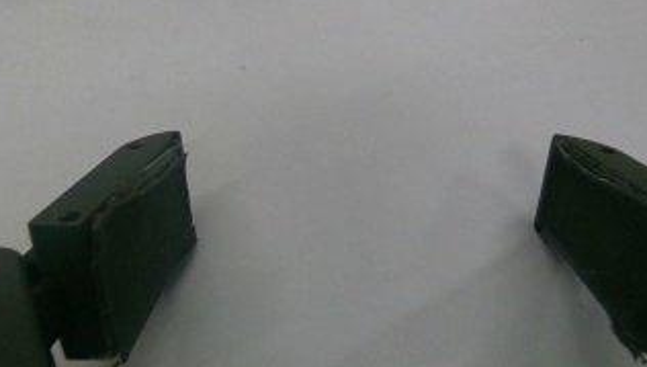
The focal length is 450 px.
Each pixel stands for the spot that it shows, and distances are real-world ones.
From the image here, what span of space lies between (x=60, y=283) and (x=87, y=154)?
0.209 ft

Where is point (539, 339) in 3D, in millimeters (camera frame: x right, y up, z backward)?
(45, -32, -91)

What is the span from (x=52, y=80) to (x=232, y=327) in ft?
0.303

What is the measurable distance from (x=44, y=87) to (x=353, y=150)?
9.1 centimetres

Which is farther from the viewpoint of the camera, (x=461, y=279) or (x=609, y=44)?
(x=609, y=44)

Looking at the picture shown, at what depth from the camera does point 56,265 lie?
61mm

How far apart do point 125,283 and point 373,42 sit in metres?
0.103

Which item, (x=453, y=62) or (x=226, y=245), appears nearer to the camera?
(x=226, y=245)

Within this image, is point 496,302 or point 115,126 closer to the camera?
point 496,302

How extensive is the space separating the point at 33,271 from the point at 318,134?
0.073 metres

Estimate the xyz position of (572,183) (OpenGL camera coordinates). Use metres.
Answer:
(0.043, 0.000, -0.075)

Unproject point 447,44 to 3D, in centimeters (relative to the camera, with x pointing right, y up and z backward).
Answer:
(3.9, 4.4, -13.8)

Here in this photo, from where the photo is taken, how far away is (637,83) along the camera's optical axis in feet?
0.421

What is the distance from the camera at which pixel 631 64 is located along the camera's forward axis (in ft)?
0.435

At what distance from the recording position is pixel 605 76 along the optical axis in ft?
0.426

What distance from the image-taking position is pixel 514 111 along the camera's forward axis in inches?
4.83

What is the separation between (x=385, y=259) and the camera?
0.100 m

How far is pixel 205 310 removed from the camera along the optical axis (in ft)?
0.311

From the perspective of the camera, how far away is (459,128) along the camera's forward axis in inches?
4.72

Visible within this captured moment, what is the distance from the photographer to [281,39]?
139mm

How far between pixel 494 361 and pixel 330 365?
0.033 m
